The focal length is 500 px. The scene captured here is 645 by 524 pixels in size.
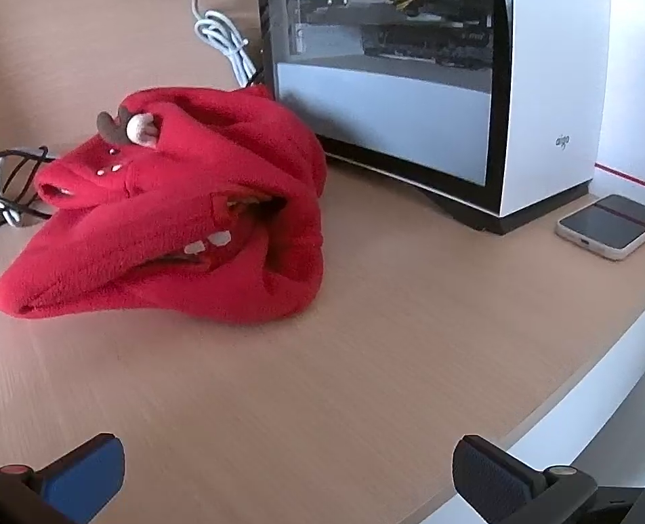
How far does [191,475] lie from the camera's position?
225mm

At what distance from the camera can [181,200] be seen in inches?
11.63

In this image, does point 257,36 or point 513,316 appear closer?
point 513,316

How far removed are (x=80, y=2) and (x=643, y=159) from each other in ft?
2.038

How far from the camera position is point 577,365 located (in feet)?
0.941

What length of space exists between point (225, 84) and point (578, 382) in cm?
54.3

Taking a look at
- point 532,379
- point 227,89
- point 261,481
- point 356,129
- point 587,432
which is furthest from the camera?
point 227,89

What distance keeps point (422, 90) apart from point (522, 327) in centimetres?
22.1

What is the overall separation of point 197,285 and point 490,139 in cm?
24.8

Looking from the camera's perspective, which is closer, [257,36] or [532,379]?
[532,379]

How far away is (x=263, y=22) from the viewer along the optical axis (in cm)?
56.8

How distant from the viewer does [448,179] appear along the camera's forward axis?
0.438 meters

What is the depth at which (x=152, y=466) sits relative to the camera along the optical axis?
0.229 m

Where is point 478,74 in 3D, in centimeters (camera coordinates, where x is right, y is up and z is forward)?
(12.2, 14.7, 36.9)

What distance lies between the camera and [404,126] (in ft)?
1.505

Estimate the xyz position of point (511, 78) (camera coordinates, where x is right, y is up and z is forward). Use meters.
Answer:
(0.139, 0.137, 0.345)

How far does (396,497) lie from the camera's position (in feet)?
0.708
